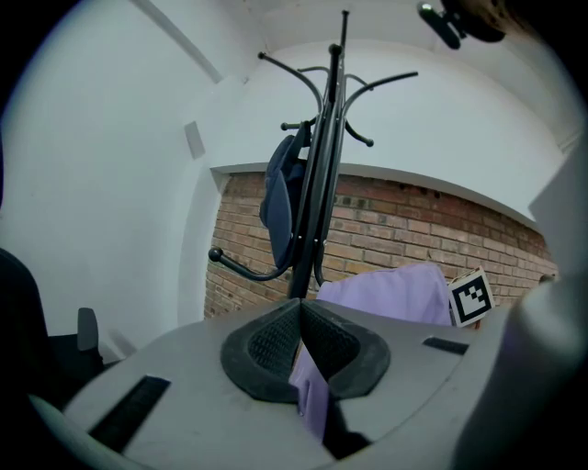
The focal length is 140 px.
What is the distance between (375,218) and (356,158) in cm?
26.4

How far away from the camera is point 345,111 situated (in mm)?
212

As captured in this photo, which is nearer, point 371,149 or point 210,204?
point 371,149

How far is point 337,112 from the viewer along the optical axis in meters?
0.207

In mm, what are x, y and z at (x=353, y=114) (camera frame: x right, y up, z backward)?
(265, 550, -495)

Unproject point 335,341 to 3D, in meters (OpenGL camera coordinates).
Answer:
(0.023, -0.063, -0.067)

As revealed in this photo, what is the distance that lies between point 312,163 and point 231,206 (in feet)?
2.479

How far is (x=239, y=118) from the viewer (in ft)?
2.358

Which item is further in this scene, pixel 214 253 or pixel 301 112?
pixel 301 112

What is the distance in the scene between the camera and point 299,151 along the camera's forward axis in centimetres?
23.3

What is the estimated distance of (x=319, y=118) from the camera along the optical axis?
0.215m

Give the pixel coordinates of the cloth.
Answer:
(312, 390)

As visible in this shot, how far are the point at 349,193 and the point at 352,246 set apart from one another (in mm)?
246

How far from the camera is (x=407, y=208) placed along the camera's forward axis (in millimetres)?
514

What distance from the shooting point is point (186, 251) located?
69.5cm

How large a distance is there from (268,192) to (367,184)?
553mm

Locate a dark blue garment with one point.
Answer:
(280, 192)

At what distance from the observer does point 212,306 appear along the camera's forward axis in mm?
781

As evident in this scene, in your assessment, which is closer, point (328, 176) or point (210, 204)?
point (328, 176)
